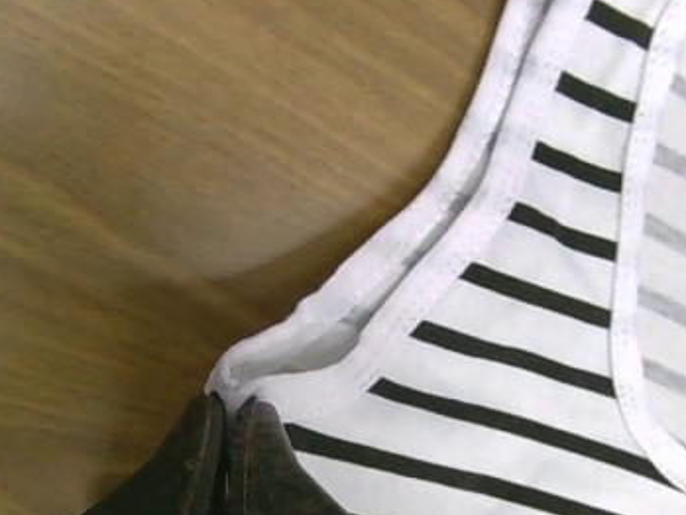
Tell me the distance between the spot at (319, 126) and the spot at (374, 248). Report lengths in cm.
3.2
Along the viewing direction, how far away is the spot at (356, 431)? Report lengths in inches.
7.5
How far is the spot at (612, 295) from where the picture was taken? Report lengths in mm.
217
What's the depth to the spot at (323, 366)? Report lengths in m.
0.188
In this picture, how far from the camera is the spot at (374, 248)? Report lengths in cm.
18.9
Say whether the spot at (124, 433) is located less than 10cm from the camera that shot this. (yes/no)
No
